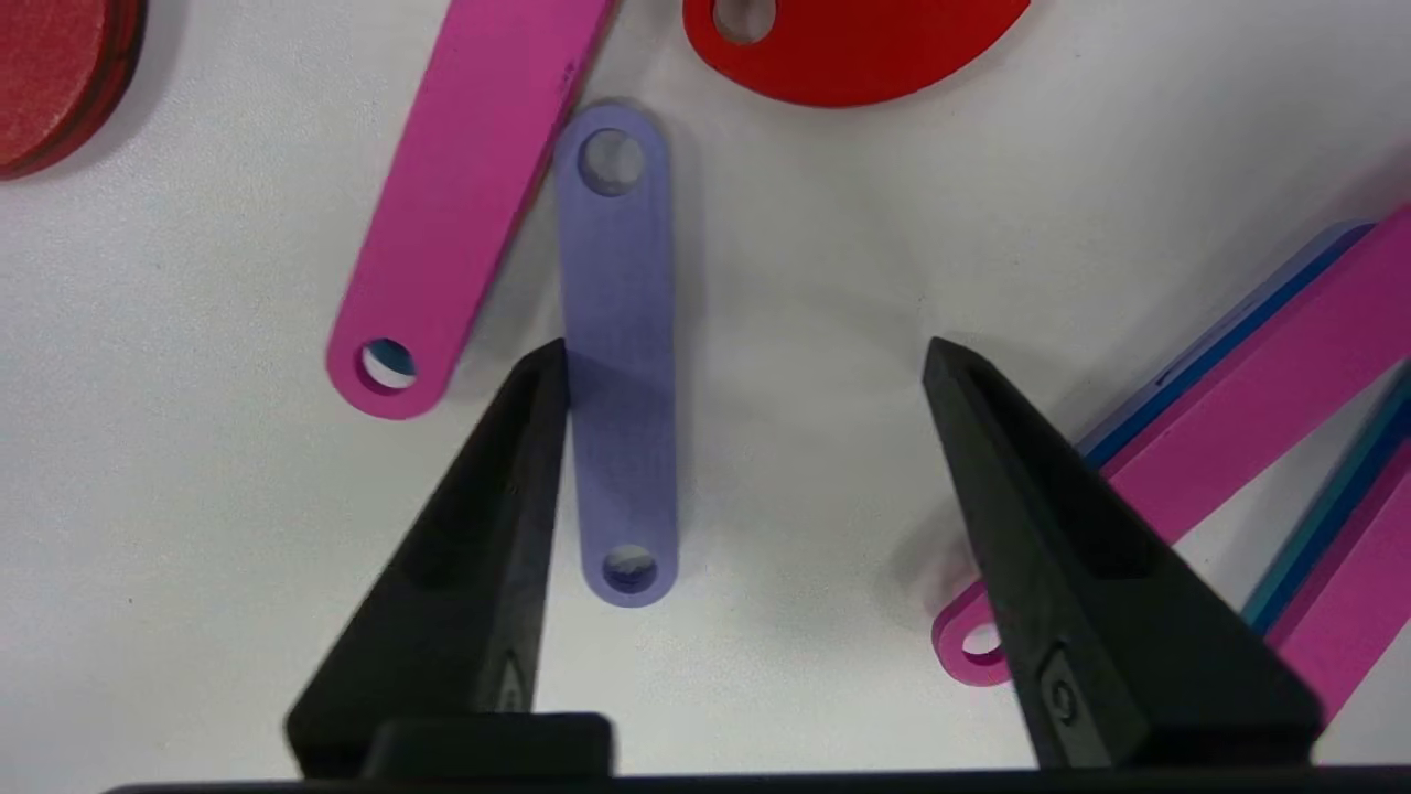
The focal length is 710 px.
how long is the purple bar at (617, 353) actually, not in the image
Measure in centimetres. about 9.0 cm
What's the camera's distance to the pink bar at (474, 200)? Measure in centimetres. about 10.7 cm
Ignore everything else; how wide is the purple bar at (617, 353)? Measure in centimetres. about 1.8 cm
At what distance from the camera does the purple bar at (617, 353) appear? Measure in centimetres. about 12.0 cm
